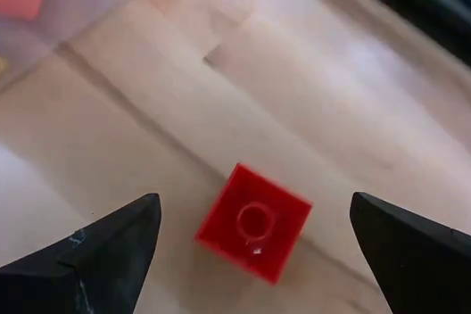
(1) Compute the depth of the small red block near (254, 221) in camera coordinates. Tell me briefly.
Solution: It's 4.2 inches away.
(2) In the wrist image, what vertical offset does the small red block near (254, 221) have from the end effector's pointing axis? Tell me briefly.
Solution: Looks like 0.1 inches down.
